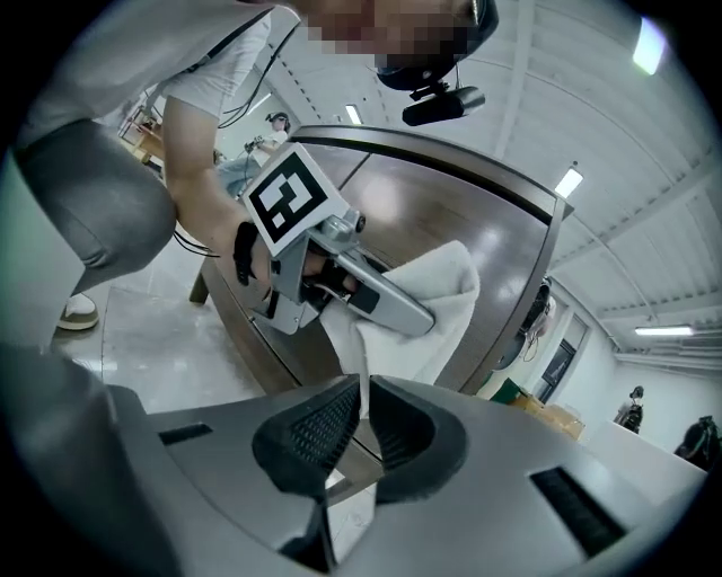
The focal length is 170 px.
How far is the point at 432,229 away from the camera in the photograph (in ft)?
0.856

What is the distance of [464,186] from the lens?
0.254 meters

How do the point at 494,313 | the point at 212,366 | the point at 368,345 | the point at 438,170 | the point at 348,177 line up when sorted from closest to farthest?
the point at 368,345
the point at 494,313
the point at 438,170
the point at 348,177
the point at 212,366

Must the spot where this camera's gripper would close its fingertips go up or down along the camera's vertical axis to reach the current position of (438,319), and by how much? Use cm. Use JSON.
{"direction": "up", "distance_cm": 2.5}

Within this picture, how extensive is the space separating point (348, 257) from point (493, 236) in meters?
0.244

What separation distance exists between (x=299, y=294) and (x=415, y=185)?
0.296 metres

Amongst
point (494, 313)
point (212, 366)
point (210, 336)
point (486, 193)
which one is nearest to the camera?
point (494, 313)

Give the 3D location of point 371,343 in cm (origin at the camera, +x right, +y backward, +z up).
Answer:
(0.8, -14.4, -4.7)

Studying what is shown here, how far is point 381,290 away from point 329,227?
0.064m

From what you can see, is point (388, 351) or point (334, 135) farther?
point (334, 135)

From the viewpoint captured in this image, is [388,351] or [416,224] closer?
[388,351]

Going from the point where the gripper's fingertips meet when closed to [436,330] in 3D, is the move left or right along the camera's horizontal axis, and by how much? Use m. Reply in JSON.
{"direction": "right", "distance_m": 0.076}

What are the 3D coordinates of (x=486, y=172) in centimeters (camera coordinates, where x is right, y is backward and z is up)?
(23.0, -23.5, 21.6)

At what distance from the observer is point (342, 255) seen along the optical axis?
0.132 metres

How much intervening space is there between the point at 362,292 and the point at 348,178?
32.5 centimetres

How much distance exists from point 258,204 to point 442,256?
6.37 inches

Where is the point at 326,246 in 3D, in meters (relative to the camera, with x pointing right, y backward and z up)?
(-0.027, -0.124, 0.033)

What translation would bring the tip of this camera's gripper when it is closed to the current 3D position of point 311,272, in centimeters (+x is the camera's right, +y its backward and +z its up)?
(-3.5, -3.3, 6.8)

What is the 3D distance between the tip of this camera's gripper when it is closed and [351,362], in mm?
50

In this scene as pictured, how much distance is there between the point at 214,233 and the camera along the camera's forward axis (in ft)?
0.524

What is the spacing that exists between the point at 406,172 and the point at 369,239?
6.53 inches

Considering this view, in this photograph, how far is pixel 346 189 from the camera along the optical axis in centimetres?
33.4

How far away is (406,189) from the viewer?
0.290 meters

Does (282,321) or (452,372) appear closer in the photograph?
(282,321)

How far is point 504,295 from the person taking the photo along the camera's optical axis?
0.205m

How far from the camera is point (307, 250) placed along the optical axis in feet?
0.401

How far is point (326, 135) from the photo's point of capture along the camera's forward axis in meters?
0.399
